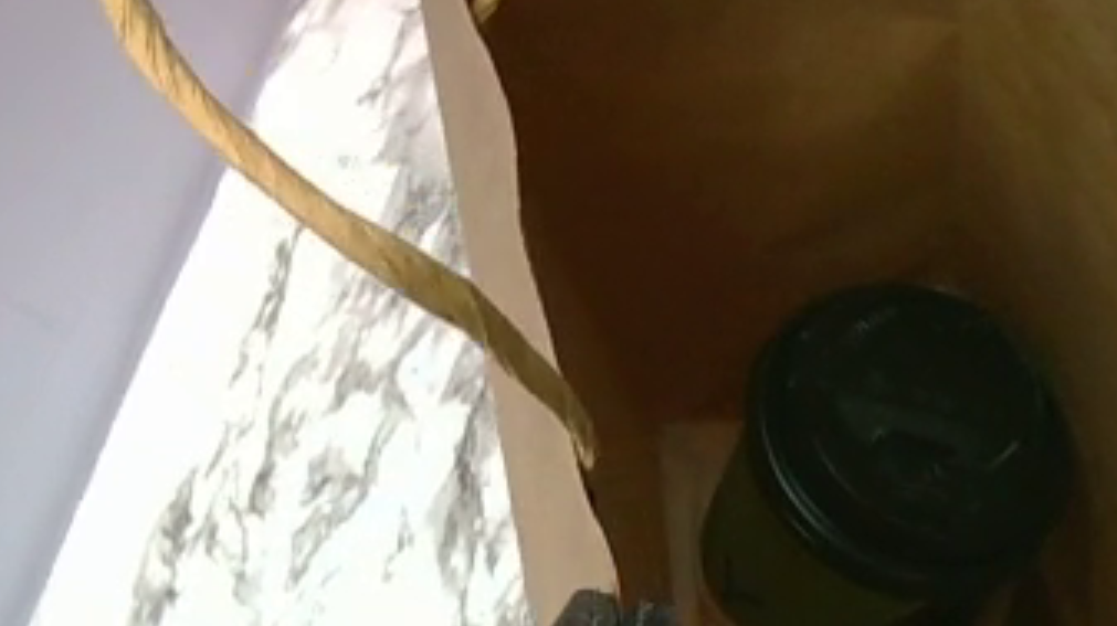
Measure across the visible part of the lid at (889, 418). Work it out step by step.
Physical span ≈ 7.1 cm
Edges: (802, 316), (1015, 565)
Apparent span = sqrt((1015 - 802)^2 + (565 - 316)^2) = 328 px
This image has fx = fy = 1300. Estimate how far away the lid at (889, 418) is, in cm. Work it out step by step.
Distance from the camera = focal length * physical span / apparent span = 1300 * 7.1 / 328 = 28.1 cm
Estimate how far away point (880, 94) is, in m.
0.303
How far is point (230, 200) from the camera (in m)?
0.705
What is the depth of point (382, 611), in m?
0.575
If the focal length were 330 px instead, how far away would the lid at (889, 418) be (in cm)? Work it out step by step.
Distance from the camera = focal length * physical span / apparent span = 330 * 7.1 / 328 = 7.1 cm
